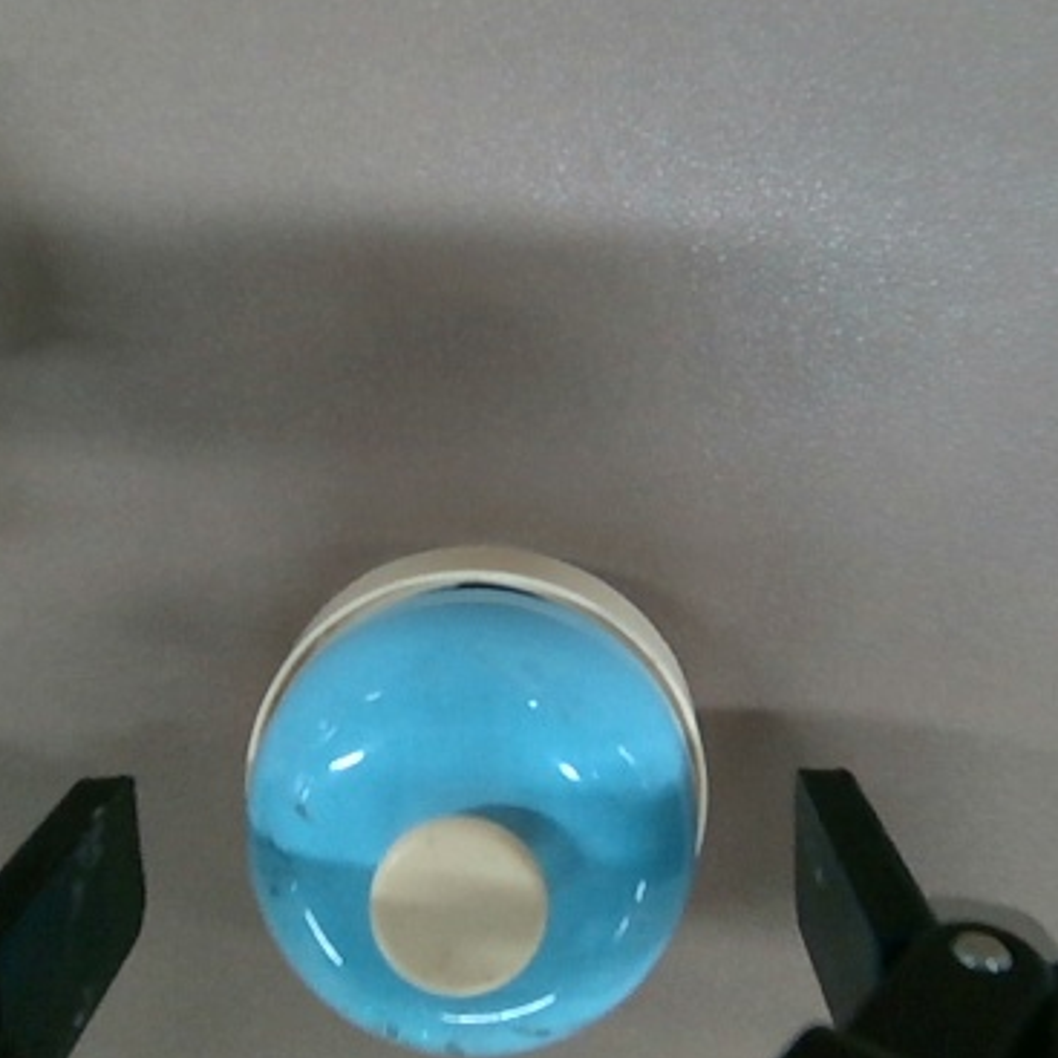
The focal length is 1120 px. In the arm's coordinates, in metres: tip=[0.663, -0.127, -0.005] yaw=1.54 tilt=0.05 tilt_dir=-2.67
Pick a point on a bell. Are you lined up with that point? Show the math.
Bell: pixel (477, 843)
Going straight down, the gripper lands at: (466, 794)
Offset right in the image: about 0.004 m
Offset up in the image: about 0.011 m (measured in the arm's xy plane; from this camera angle, the point appears below the landing spot)
Image right, in the arm's axes = (cos(yaw), sin(yaw)) = (cos(1.54), sin(1.54)) = (0.031, 1.000)
Image up, in the arm's axes = (-sin(yaw), cos(yaw)) = (-1.000, 0.031)
Move = offset right * image right + offset up * image up = 0.004 * (0.031, 1.000) + 0.011 * (-1.000, 0.031) = (-0.011, 0.004) m
Target = tip + move = (0.663, -0.127) + (-0.011, 0.004) = (0.652, -0.123) m
Distance to move = sqrt((-0.011)^2 + 0.004^2) = 0.012 m
Lined up (within 0.02 m)? 0.012 < 0.02, so yes
